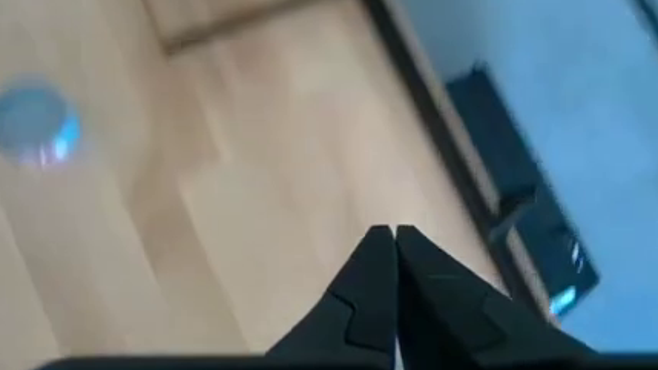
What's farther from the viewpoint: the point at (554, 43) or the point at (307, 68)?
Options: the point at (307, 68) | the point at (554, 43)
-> the point at (554, 43)
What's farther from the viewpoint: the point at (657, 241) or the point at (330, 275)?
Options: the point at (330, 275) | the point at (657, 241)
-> the point at (657, 241)
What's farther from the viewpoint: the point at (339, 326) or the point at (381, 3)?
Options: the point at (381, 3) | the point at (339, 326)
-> the point at (381, 3)
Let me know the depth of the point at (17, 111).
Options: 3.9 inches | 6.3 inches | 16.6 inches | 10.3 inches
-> 16.6 inches
